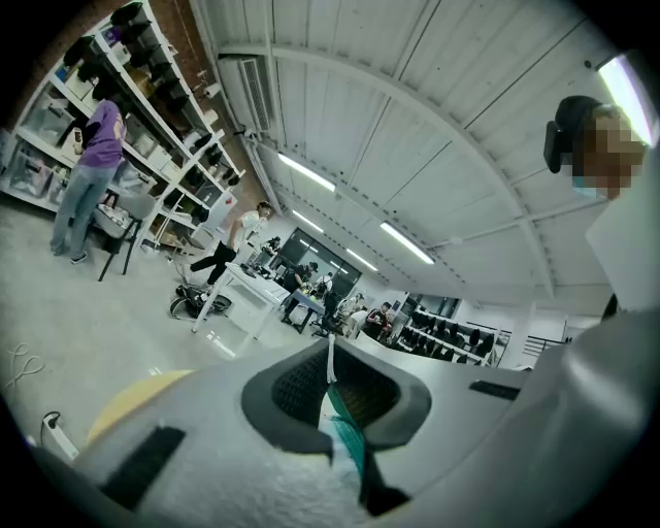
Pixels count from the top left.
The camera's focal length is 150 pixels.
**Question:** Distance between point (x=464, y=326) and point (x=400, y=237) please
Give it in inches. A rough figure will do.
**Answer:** 77 inches.

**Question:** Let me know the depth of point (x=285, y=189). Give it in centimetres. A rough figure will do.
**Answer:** 479 centimetres.

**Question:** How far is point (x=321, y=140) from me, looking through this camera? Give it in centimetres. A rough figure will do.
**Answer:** 219 centimetres.

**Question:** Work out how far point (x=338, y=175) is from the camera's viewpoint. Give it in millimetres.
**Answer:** 2811 millimetres.

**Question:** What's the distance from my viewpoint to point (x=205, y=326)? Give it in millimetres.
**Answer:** 1414 millimetres.

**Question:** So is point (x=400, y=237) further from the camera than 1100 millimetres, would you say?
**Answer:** Yes.

